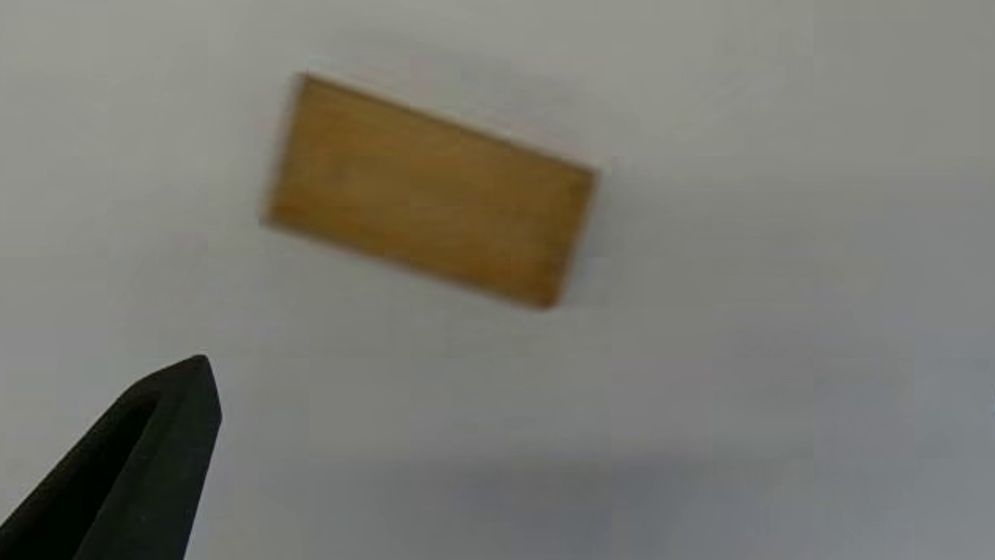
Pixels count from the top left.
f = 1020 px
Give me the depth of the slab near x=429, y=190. 204 millimetres
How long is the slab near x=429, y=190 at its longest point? 60 millimetres
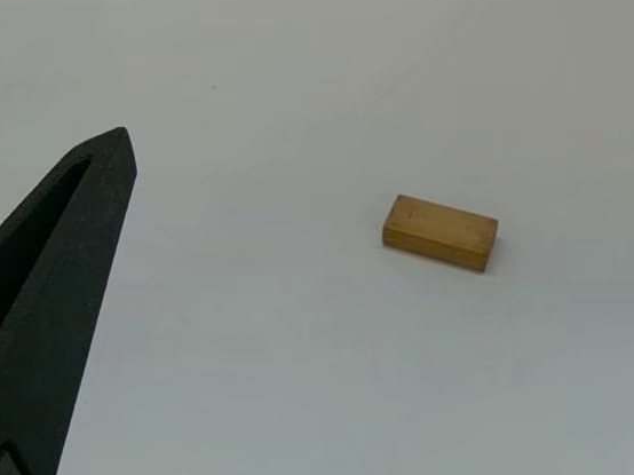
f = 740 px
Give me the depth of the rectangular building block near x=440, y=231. 371 millimetres
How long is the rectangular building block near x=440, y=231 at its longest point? 56 millimetres
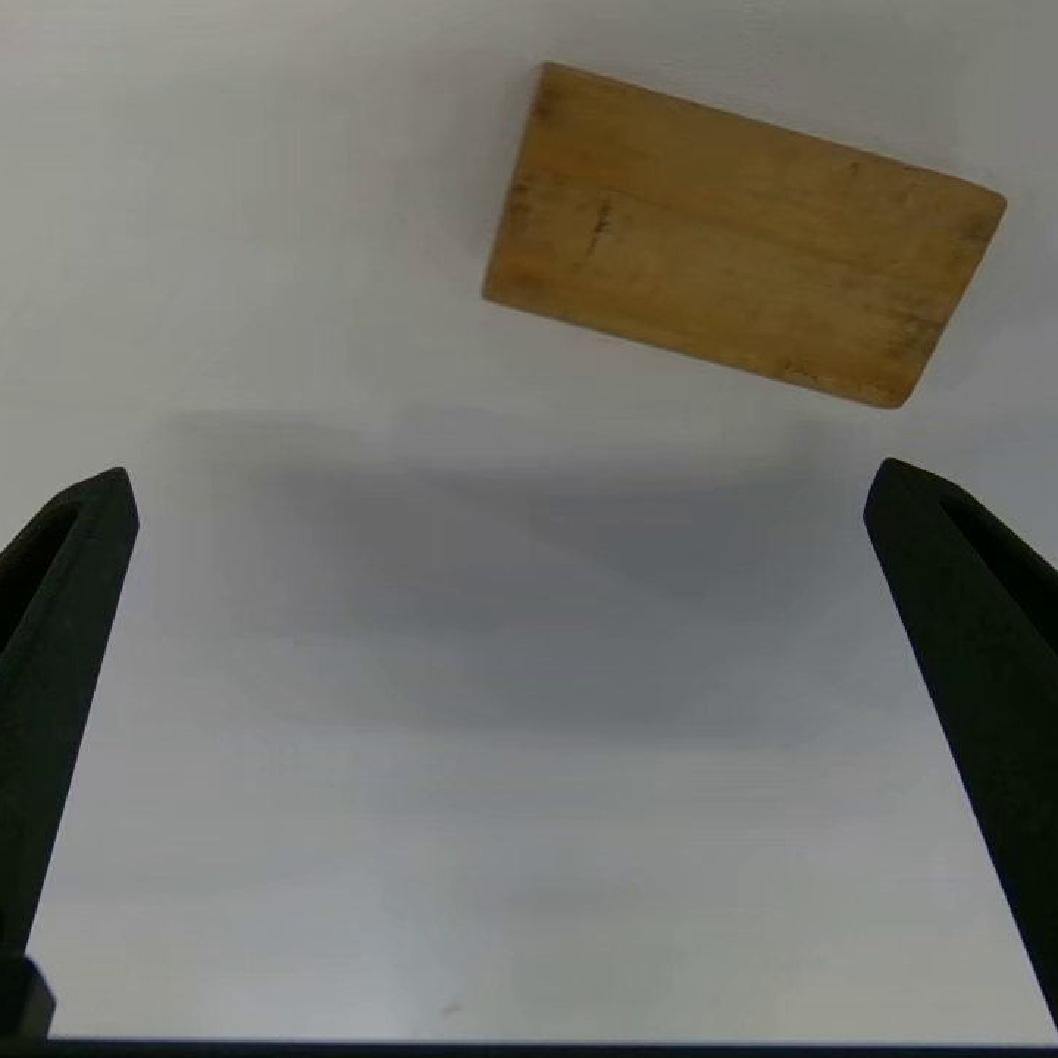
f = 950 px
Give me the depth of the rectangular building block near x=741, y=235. 134 millimetres
